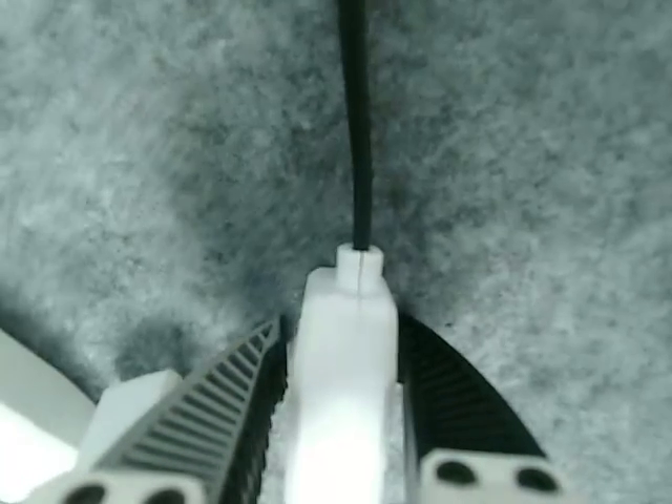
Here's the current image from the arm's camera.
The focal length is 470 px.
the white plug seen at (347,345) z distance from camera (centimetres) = 10.4
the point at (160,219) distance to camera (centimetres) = 10.4
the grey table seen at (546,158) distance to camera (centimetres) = 10.4
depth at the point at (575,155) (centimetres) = 10.4
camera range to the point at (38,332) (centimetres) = 11.4
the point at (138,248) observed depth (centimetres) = 10.7
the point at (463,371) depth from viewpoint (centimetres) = 10.0
